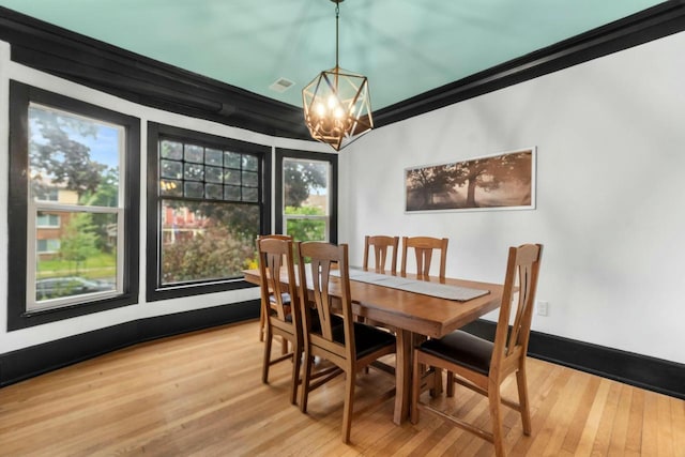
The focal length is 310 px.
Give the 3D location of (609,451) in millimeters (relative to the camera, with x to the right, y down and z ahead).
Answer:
(1405, 1171, 1634)

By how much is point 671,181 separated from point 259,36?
3.23 meters

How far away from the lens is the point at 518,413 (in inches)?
77.3

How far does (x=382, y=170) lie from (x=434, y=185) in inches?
32.6

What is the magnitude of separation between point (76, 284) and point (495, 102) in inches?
167

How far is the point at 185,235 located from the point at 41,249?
1213 mm

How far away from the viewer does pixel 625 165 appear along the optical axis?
237cm

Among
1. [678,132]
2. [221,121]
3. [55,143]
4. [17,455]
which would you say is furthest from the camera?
[221,121]

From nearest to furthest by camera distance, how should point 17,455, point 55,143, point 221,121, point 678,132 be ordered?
point 17,455
point 678,132
point 55,143
point 221,121

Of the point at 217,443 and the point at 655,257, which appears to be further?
the point at 655,257

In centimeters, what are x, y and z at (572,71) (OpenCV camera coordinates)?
(193, -133, 262)

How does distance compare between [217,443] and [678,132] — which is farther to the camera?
[678,132]

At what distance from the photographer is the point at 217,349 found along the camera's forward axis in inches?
116

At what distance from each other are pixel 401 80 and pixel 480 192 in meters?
1.40

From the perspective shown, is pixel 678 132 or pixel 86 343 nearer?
pixel 678 132

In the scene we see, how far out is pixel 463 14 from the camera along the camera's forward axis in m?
2.20

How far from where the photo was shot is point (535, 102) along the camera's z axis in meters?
2.83

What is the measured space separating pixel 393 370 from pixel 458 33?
258cm

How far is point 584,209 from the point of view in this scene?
255 cm

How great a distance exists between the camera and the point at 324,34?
244cm

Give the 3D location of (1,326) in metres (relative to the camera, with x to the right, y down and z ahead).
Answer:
(-2.45, 0.71, 2.23)

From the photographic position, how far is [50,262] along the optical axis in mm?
2566

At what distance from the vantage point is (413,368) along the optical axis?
187 cm
